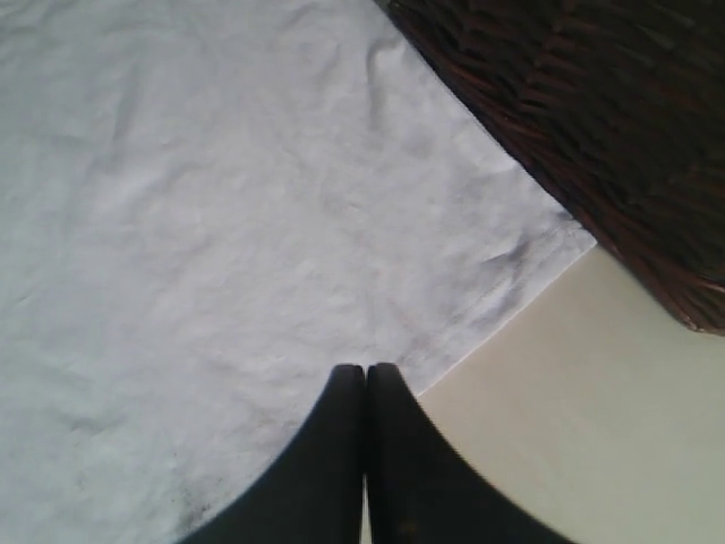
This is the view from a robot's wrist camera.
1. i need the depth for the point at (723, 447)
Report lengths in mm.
300 millimetres
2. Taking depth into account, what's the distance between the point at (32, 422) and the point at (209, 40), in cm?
23.6 centimetres
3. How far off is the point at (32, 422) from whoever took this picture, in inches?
10.9 inches
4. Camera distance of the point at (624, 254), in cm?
31.1 centimetres
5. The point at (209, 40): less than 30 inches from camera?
Yes
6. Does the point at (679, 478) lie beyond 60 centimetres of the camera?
No
